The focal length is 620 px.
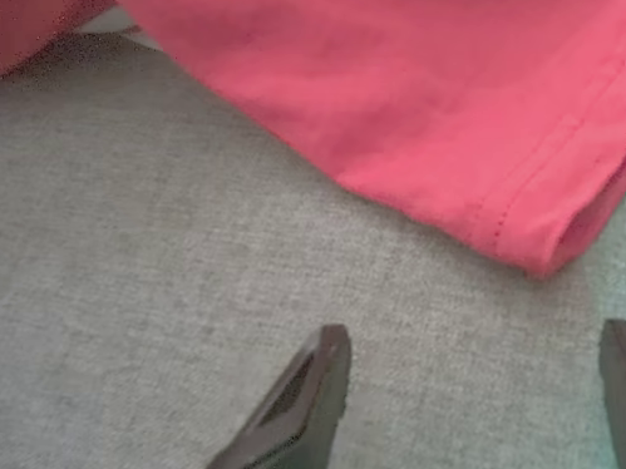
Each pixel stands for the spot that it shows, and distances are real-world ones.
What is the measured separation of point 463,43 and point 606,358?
8.6 cm

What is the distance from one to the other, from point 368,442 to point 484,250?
41 millimetres

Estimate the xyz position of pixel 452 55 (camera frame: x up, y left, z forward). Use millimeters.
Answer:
(42, -32, 144)

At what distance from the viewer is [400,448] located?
101 millimetres

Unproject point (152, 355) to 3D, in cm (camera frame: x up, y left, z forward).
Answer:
(-2.4, 3.0, 12.8)

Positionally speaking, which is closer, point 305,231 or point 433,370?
point 433,370

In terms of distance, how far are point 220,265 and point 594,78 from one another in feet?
0.295

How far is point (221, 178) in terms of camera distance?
148 mm

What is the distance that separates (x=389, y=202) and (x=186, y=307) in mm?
46

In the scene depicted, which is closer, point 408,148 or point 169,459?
point 169,459

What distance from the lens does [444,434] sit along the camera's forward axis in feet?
0.326

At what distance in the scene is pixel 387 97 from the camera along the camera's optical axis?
0.139 m

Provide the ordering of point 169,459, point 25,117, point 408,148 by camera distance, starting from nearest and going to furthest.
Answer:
point 169,459
point 408,148
point 25,117

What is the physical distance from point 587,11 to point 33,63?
5.92 inches

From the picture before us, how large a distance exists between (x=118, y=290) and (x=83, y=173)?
3.7 centimetres

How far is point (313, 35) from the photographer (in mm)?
146

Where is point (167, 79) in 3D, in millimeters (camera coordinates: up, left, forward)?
(39, 35, 174)

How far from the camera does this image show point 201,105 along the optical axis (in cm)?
16.4

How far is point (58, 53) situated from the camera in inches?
7.70

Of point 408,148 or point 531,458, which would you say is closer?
point 531,458

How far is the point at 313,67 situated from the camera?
0.479ft

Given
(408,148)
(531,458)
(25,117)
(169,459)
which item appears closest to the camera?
(531,458)

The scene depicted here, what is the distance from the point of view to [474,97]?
13.8cm
